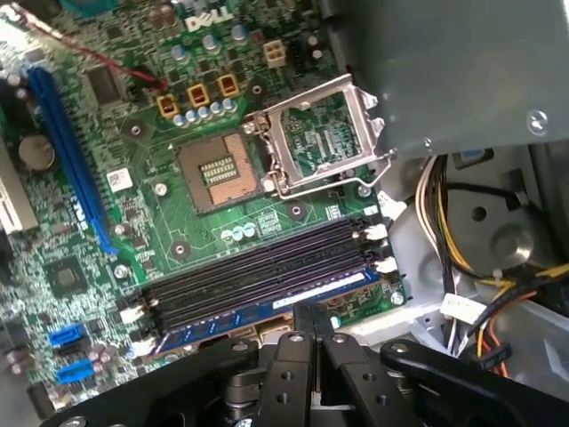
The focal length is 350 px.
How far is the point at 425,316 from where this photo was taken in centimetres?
23.2

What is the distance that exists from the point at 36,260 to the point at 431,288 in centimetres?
25.3

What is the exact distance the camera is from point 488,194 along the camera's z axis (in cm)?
23.0

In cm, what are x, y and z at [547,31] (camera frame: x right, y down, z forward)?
(5.7, -4.1, 7.6)

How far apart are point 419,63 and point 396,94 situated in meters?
0.029

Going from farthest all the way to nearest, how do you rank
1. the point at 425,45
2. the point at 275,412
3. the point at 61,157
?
the point at 61,157
the point at 425,45
the point at 275,412

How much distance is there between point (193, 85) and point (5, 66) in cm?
10.8

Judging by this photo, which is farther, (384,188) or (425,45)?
(384,188)

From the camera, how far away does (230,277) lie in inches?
8.42

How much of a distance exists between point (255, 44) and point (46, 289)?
19.5 centimetres

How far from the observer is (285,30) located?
203 millimetres

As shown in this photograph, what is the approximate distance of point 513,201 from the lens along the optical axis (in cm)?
23.0

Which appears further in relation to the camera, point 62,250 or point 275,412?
point 62,250

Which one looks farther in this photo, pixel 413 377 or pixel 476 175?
pixel 476 175

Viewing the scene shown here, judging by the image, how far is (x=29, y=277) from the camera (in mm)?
214

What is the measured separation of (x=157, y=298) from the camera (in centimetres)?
21.2

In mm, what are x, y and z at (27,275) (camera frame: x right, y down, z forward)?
(-159, 35, 213)

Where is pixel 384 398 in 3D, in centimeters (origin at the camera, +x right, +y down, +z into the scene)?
(2.3, 4.2, 8.1)

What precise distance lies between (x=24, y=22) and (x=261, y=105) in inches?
5.51

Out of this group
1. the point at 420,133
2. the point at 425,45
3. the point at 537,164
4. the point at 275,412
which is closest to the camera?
the point at 275,412

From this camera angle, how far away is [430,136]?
14.3cm

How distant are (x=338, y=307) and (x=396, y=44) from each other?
15.2 cm

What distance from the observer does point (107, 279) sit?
21.6cm
